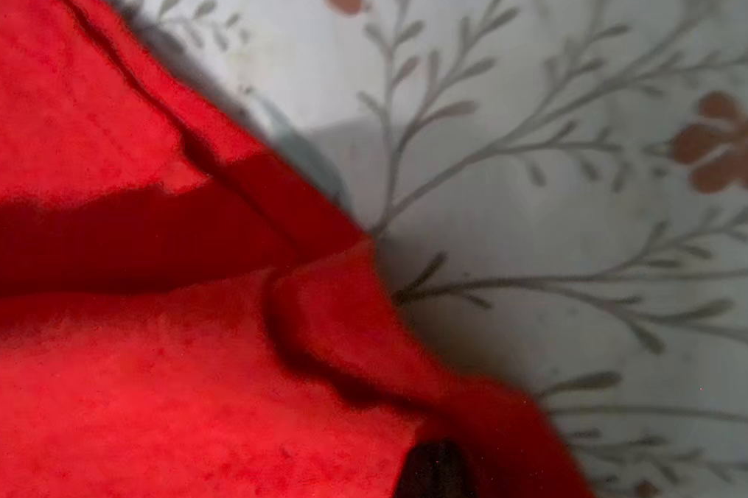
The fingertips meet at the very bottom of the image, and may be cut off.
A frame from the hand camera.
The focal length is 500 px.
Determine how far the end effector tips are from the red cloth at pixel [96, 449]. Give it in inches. The red cloth at pixel [96, 449] is 3.5 inches away.
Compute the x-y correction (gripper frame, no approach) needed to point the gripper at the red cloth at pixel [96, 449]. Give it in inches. In the gripper frame, pointing the fingers straight at the red cloth at pixel [96, 449] calls for a shift of 3.3 inches left and 0.9 inches down.
